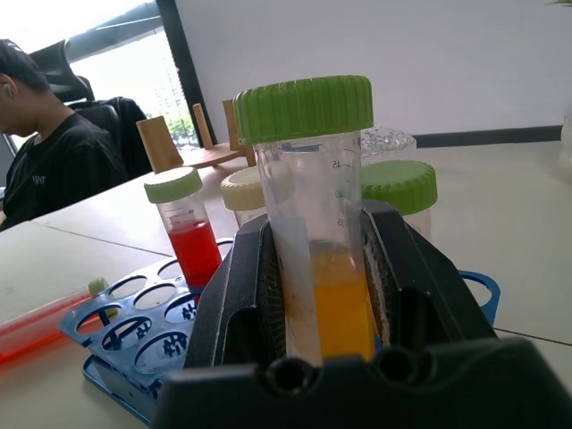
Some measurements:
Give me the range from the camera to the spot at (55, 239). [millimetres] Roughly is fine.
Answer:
approx. 565 mm
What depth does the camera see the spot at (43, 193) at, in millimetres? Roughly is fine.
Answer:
approx. 1009 mm
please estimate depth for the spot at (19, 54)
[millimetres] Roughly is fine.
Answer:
approx. 993 mm
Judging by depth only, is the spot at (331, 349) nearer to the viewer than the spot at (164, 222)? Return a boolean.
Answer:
true
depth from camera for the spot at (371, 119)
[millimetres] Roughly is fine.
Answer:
approx. 83 mm
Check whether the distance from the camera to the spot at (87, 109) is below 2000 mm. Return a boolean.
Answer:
true
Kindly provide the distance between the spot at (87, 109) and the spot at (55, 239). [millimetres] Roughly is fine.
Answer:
approx. 700 mm
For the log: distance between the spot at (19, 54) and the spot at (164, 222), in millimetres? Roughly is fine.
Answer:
approx. 1130 mm
